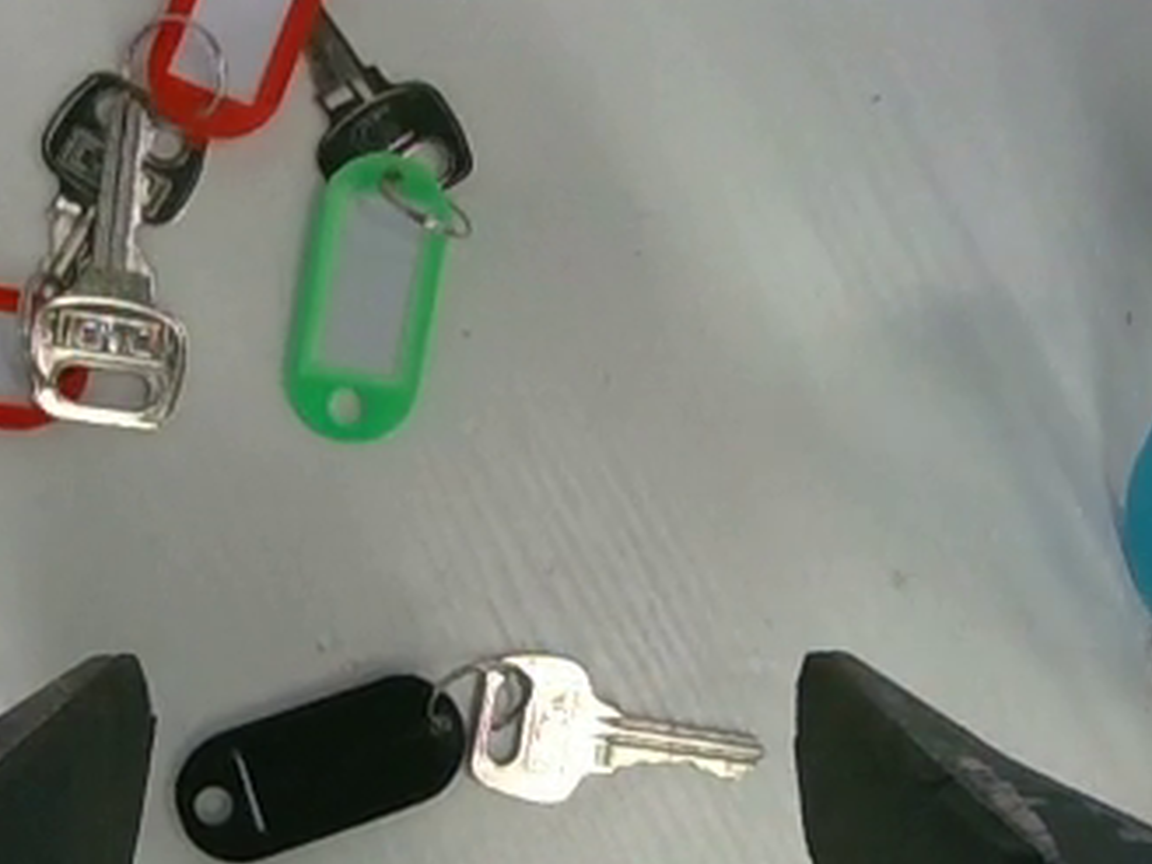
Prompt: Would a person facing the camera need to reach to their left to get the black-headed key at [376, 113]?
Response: No.

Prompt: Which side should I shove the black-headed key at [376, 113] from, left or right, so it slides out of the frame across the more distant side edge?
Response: Left.

